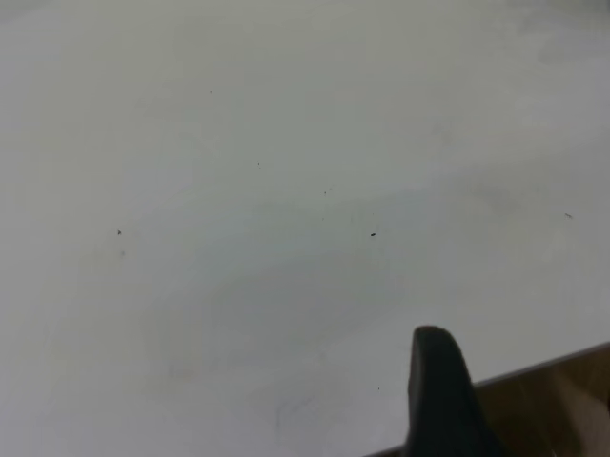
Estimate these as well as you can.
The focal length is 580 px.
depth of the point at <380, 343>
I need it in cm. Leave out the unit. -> 44
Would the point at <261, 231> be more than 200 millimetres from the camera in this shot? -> yes
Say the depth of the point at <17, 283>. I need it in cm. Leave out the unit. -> 48
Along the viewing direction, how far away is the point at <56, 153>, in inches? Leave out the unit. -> 21
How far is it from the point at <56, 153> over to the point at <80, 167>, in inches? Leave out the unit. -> 1
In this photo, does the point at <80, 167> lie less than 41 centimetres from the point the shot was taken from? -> no
